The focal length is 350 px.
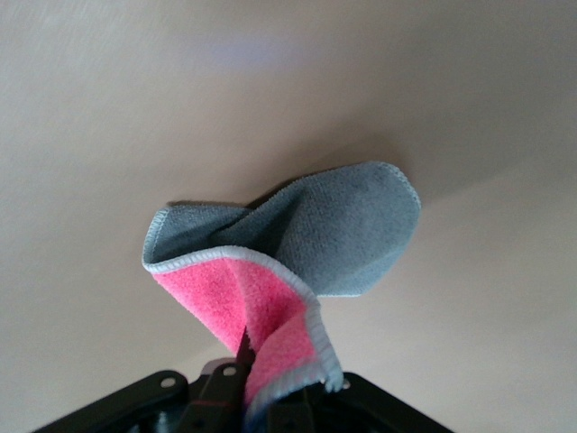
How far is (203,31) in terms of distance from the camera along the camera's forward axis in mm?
152

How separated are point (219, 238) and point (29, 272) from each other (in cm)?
12.8

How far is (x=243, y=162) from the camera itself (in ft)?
0.625

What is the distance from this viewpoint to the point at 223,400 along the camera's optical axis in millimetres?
99

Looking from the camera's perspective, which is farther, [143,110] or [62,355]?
[62,355]

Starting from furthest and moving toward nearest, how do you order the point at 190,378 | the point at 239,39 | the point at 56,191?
the point at 190,378
the point at 56,191
the point at 239,39

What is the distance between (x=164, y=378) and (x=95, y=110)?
0.129m

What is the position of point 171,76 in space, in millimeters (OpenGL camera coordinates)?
(-55, 66, -161)

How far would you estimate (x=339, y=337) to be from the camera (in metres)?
0.288

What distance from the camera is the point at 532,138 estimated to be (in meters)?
0.199

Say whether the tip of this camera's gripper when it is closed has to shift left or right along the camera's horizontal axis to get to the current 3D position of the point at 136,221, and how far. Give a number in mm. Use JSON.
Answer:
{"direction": "left", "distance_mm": 80}

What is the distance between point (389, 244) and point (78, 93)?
183mm

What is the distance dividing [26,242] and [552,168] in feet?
1.054

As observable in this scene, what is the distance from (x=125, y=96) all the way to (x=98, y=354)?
0.209 metres

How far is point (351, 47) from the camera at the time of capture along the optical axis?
162 millimetres

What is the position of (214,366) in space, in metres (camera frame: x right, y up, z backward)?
(-0.062, -0.120, -0.281)

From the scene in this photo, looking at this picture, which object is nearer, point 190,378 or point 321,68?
point 321,68

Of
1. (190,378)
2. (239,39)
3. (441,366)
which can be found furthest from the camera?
(441,366)

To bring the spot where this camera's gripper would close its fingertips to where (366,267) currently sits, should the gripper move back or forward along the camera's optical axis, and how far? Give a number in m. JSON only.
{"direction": "forward", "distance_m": 0.051}

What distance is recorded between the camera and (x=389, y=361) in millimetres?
316

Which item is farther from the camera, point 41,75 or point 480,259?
point 480,259

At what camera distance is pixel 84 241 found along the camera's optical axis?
20.9 centimetres

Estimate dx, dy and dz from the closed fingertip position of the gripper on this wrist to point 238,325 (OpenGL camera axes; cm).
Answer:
(-1.6, 0.5, -1.3)

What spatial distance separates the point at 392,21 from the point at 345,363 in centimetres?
26.8

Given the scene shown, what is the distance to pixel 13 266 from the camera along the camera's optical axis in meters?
0.215

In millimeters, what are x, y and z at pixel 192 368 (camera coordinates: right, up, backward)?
(-83, -127, -293)

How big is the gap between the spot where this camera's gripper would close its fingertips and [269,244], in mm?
56
